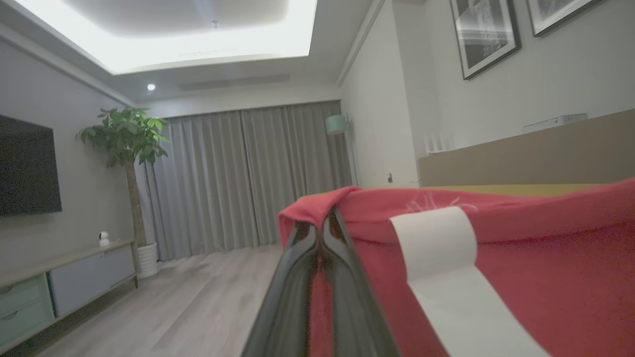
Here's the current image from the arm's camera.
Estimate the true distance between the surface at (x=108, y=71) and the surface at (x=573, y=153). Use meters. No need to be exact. roughly 3.7 meters
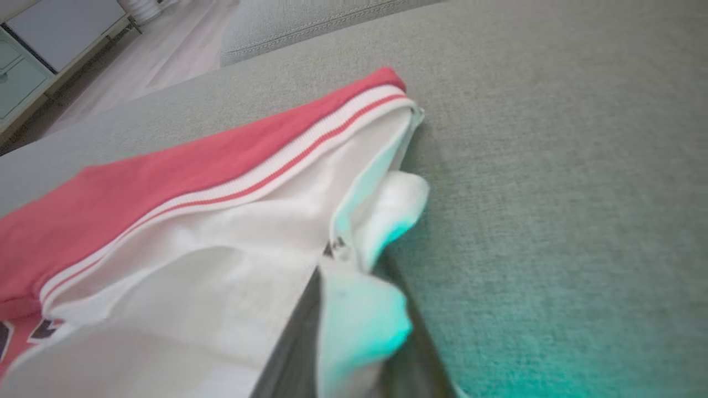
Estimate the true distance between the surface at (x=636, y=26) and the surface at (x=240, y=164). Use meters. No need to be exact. roughly 0.2 meters
